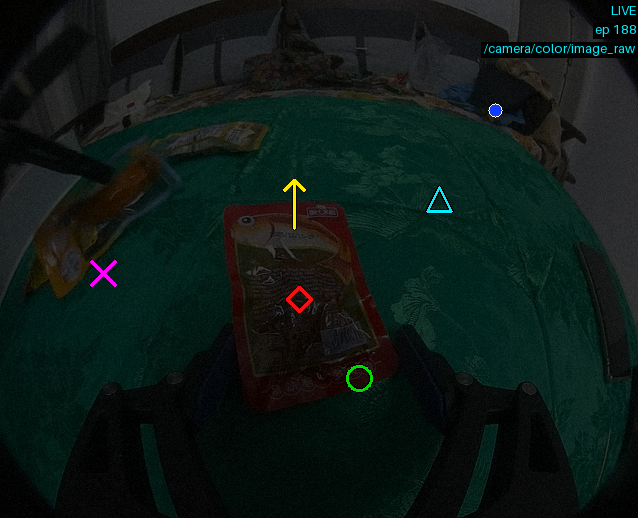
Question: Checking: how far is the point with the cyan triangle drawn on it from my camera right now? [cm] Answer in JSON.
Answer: {"value_cm": 19.5}

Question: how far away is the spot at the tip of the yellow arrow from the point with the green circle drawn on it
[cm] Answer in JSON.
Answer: {"value_cm": 16.9}

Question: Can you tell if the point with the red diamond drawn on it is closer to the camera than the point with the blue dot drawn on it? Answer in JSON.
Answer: {"value": true}

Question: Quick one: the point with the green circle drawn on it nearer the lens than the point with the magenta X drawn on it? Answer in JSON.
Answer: {"value": true}

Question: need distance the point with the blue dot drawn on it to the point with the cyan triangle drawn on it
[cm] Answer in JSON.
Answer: {"value_cm": 98.2}

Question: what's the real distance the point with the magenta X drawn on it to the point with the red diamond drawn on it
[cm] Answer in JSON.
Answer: {"value_cm": 17.1}

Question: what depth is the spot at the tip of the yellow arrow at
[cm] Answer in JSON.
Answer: {"value_cm": 21.0}

